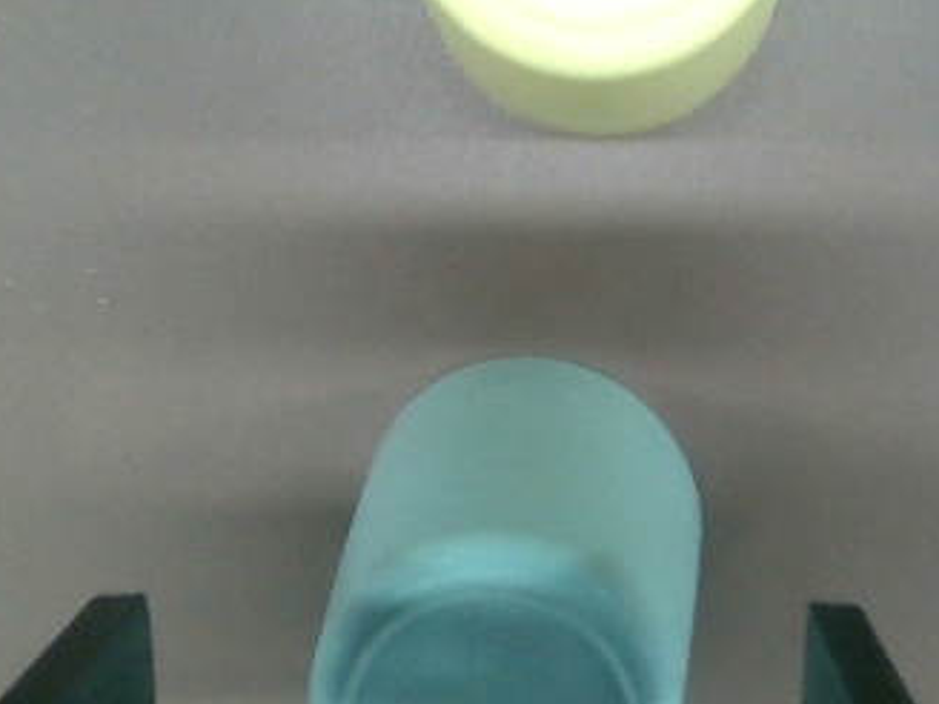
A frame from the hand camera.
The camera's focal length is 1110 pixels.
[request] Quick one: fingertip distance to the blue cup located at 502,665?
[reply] Approximately 0.5 cm.
